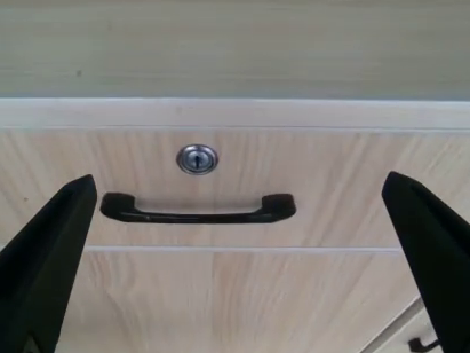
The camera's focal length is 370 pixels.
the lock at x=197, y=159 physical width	0.025 m
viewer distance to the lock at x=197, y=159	0.229 m
